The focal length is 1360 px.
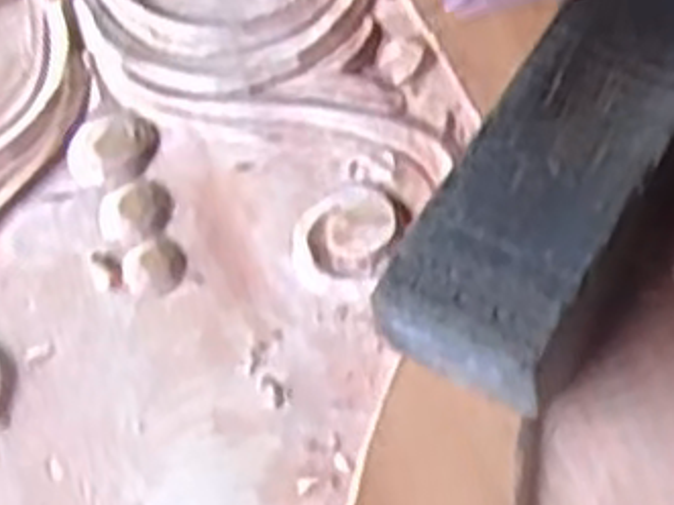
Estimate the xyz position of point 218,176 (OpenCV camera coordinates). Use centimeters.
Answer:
(-3.9, -2.6, 47.8)

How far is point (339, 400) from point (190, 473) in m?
0.049

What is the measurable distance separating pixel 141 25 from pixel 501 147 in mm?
167

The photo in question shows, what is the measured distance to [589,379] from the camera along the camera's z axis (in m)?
0.413

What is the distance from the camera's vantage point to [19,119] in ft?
1.660

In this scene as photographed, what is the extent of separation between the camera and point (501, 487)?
0.403 m

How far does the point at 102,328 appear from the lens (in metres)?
0.461

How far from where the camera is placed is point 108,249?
1.545ft

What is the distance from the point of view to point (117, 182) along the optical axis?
1.591 ft

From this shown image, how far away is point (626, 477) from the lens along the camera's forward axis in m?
0.401

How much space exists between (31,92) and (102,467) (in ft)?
0.486

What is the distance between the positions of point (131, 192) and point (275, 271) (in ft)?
0.197

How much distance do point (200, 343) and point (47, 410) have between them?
1.96 inches

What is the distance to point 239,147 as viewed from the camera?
18.89 inches

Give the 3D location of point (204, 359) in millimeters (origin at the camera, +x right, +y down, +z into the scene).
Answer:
(-41, 34, 449)

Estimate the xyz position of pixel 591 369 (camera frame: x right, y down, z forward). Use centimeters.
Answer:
(7.8, 3.6, 41.5)

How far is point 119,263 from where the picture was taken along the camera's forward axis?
1.535ft

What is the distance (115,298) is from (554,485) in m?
0.158

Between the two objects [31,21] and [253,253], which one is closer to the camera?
[253,253]
